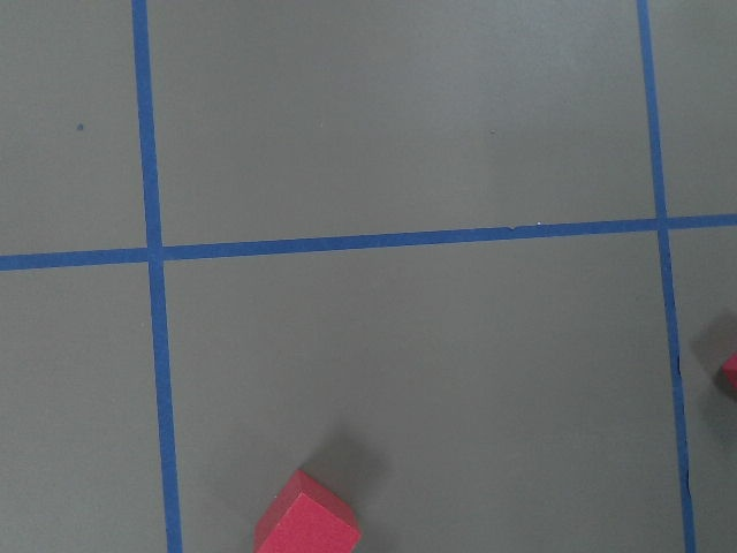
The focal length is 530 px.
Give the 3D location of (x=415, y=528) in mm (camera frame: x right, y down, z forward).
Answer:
(35, 188, 402)

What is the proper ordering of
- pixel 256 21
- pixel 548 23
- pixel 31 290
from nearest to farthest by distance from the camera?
pixel 31 290 → pixel 256 21 → pixel 548 23

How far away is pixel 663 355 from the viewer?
1.446 ft

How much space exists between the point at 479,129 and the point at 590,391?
22.6 centimetres

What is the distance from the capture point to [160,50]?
0.379m

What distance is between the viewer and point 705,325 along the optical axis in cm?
44.8

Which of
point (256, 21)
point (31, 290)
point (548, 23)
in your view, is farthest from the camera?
point (548, 23)

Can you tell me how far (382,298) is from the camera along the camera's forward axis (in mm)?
401

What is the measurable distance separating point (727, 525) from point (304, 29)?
529mm

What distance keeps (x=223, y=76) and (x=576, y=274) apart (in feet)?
1.015

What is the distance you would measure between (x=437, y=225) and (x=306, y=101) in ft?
0.439

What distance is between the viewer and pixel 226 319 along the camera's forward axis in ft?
1.254

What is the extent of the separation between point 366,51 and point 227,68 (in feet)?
0.342

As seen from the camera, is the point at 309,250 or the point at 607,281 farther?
the point at 607,281

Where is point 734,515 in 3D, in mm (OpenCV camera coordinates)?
(309, 200, 448)

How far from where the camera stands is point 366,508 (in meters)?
0.396

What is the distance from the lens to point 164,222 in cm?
37.6

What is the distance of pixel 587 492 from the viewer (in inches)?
16.76

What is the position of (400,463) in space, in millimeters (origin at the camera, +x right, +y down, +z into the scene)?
(24, 139, 401)

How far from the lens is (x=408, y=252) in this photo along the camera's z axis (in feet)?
1.331

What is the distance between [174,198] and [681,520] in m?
0.475

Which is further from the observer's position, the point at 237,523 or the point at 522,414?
the point at 522,414

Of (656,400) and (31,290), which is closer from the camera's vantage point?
(31,290)
